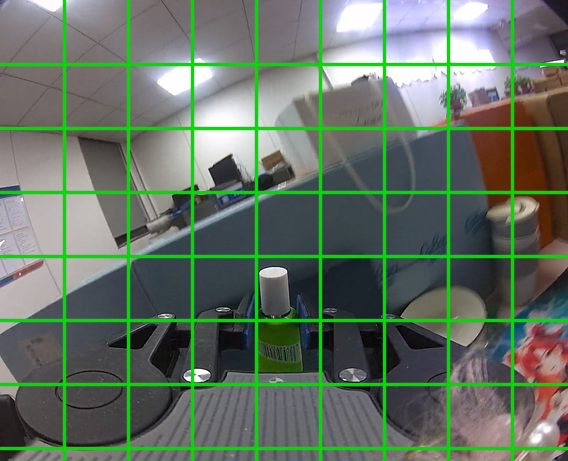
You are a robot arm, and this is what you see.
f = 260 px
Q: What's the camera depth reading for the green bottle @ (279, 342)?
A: 0.4ft
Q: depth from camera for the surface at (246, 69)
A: 10.5ft
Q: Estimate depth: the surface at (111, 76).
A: 6.2ft
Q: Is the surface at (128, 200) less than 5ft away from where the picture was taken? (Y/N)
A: N
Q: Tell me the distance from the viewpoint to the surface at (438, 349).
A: 0.2ft
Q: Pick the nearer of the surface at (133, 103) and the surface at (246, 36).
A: the surface at (246, 36)
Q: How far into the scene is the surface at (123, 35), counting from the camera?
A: 4.6ft
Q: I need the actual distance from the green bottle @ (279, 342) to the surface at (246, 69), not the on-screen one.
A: 12.8ft
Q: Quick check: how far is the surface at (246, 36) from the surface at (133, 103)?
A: 5.2ft
